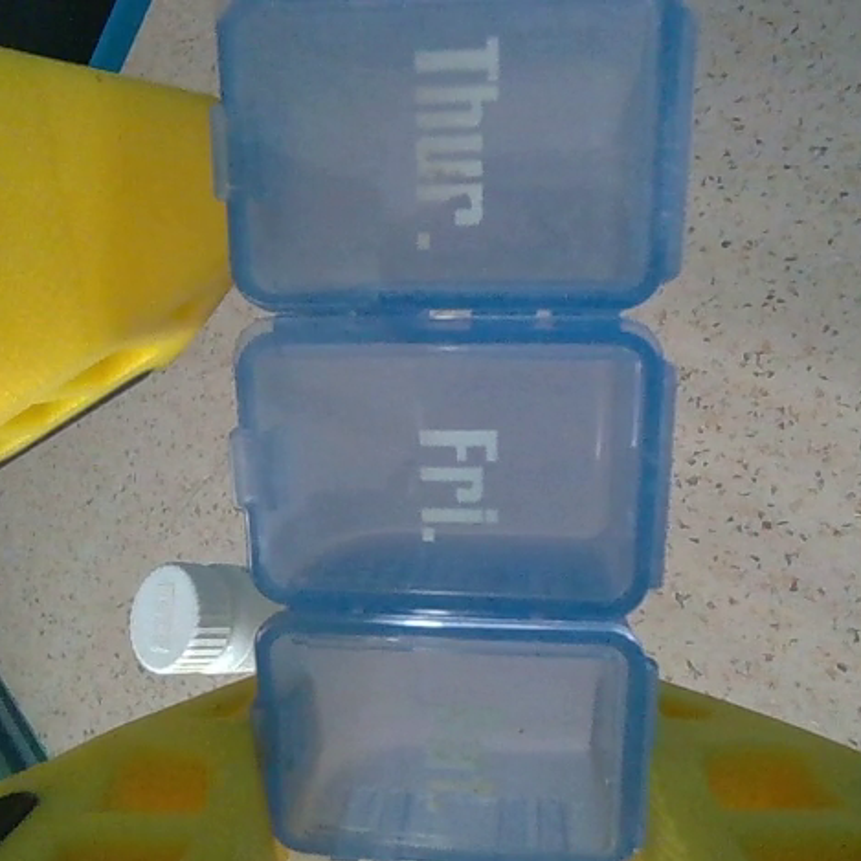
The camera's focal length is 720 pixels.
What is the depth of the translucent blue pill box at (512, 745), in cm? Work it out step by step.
Physical span ≈ 3.9 cm
Edge pixels: (260, 734), (649, 752)
Span in pixels = √((649 - 260)² + (752 - 734)²) = 389 px
Depth = focal length × physical span / span in pixels = 720 × 3.9 / 389 = 7.2 cm
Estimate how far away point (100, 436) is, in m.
0.46
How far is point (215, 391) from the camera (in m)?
0.41
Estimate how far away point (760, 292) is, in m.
0.26
